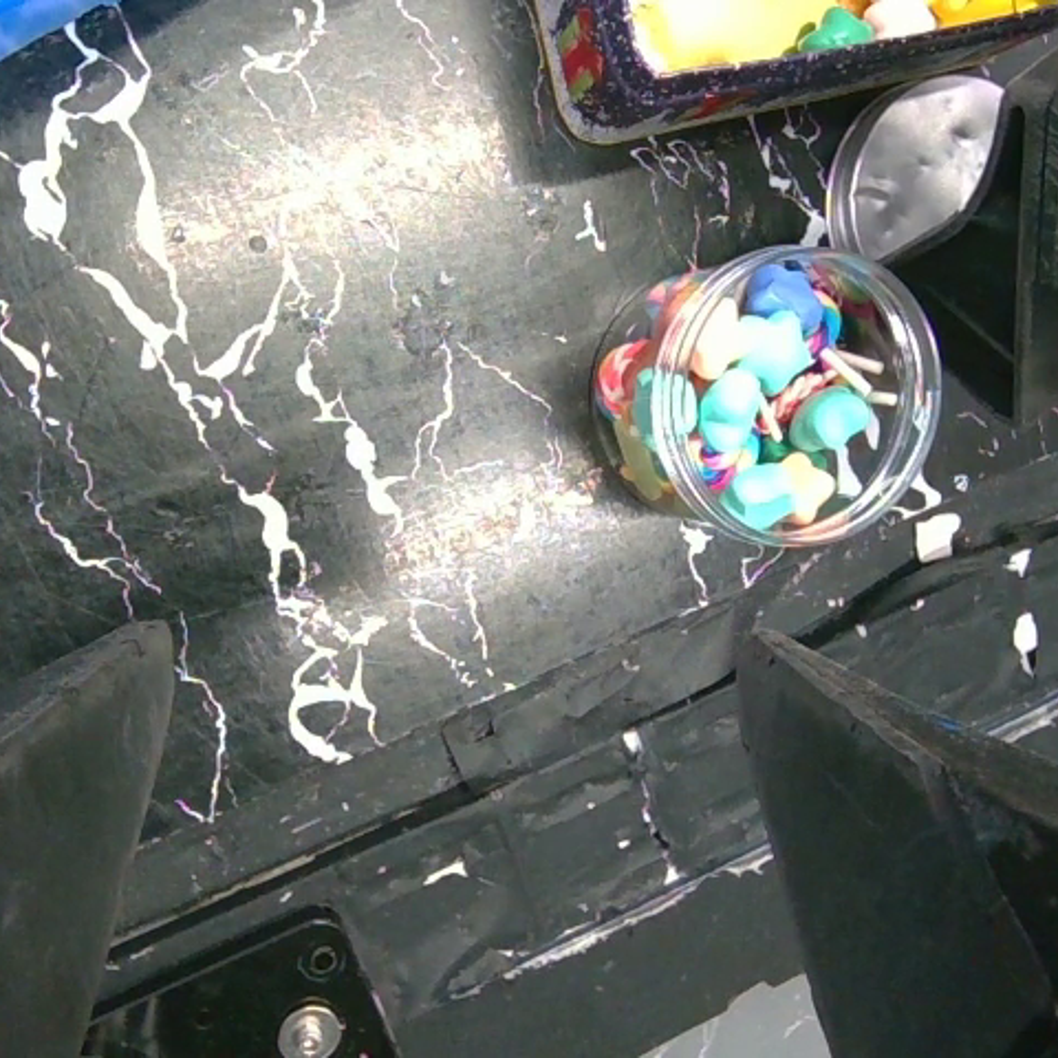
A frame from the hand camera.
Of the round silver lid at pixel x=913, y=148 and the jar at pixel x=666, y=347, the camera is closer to the jar.
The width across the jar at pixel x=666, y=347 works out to 4 inches.
